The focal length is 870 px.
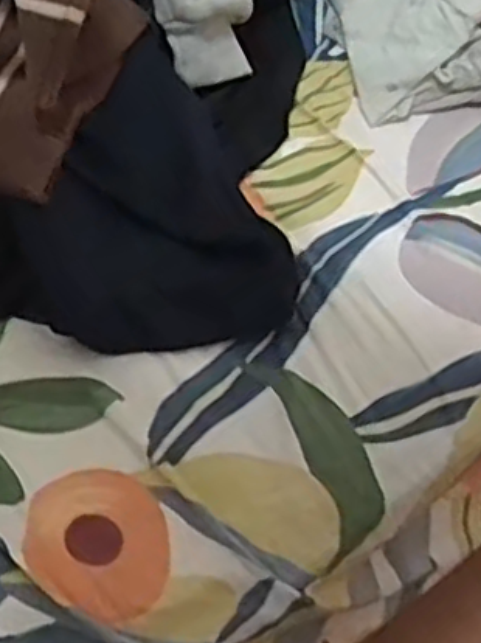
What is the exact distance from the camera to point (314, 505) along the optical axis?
2.220 feet

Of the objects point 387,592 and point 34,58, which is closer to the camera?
point 34,58

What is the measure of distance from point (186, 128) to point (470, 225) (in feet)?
0.859

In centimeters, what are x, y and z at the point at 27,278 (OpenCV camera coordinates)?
(-17.7, -3.7, 73.0)

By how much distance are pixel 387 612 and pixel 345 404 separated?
0.217m

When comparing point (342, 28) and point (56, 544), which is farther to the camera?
point (342, 28)

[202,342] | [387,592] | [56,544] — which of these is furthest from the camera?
[387,592]

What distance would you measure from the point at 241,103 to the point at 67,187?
0.185 m

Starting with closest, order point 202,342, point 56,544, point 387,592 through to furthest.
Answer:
point 56,544, point 202,342, point 387,592

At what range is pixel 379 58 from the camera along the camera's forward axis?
2.683ft

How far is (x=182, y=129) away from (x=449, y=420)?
0.326 m

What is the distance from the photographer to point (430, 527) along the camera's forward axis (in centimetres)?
82.0

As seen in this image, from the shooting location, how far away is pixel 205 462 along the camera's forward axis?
0.676m

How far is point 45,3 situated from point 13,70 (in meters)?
0.083

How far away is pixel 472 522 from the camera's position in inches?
33.96

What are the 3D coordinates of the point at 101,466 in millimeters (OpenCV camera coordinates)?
(-103, 104, 672)

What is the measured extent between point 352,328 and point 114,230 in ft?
0.697

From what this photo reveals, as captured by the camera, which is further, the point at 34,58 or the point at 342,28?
the point at 342,28

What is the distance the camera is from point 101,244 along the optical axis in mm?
722

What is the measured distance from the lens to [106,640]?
2.085 feet

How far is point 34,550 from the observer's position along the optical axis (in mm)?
643

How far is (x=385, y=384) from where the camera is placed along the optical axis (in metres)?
0.704

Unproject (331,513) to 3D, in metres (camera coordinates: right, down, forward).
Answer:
(0.067, 0.137, 0.676)
